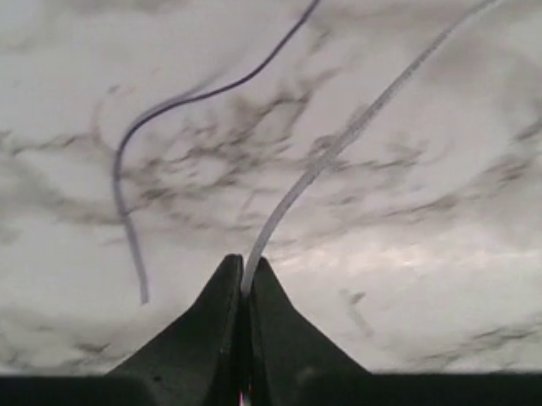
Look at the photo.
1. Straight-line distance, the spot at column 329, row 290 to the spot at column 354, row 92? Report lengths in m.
Around 0.096 metres, point to point.
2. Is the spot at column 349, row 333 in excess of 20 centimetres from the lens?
Yes.
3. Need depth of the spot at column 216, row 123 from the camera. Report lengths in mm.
It's 280 millimetres away.
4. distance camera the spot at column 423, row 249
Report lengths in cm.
It's roughly 29.9 centimetres from the lens.
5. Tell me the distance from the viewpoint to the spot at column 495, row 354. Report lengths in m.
0.319 metres or so.
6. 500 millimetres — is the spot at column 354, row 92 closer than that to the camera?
Yes.
